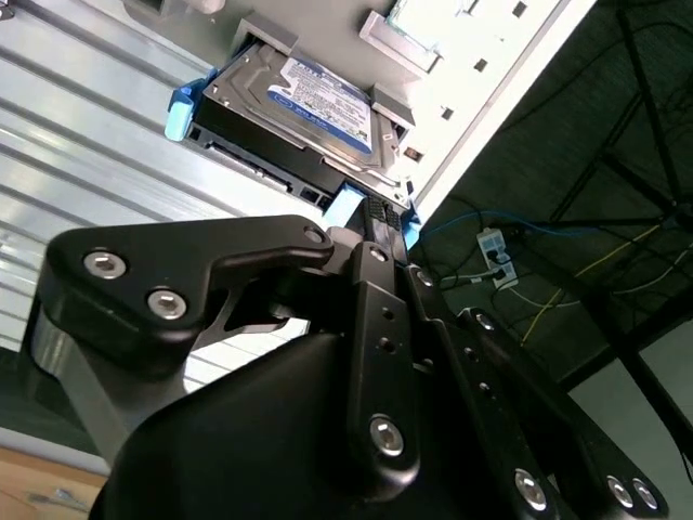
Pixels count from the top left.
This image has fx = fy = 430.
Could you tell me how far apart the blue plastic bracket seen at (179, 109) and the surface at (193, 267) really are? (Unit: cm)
Roughly 10.4cm.
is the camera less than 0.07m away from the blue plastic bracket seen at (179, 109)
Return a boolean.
false
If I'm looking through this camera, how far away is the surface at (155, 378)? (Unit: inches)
Somewhere near 2.8in.
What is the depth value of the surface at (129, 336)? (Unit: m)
Its depth is about 0.066m.
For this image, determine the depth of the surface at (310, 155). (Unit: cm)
I'd estimate 18.3cm.
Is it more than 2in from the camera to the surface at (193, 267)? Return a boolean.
true
